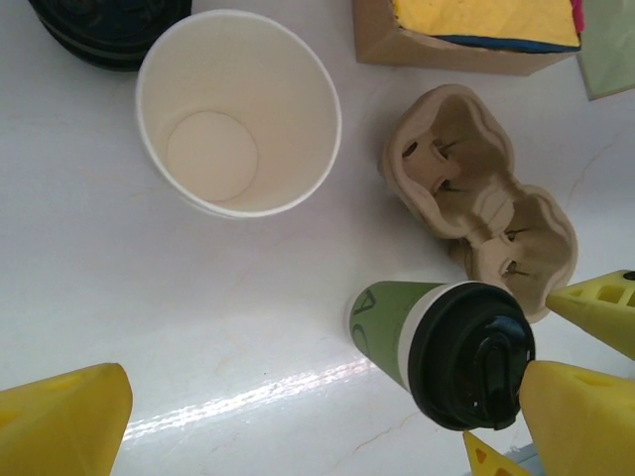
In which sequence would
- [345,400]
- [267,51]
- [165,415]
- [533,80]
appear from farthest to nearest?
[533,80] → [345,400] → [165,415] → [267,51]

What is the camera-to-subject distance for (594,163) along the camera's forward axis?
44.9cm

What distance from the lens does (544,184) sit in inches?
16.42

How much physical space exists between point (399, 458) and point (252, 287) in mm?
211

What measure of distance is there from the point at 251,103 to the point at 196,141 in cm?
4.9

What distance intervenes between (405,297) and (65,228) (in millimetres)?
225

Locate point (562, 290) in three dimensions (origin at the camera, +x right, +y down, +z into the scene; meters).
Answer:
(0.130, 0.028, 0.207)

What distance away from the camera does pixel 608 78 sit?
0.42m

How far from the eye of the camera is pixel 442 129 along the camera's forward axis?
0.33 metres

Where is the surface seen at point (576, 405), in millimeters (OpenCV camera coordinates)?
(50, 32, 75)

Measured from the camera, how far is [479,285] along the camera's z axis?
0.23m

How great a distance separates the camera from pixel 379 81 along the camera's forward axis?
13.23 inches

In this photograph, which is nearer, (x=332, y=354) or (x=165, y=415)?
(x=165, y=415)

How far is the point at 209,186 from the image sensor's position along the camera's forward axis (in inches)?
10.38

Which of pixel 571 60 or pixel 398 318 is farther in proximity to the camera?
pixel 571 60

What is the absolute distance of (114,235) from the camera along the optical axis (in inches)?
10.20

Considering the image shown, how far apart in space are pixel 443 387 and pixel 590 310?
84mm

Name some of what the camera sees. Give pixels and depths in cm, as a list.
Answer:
- cardboard cup carrier [476, 198]: 31.2 cm
- takeout coffee [397, 332]: 24.1 cm
- lidless green cup [239, 113]: 25.5 cm
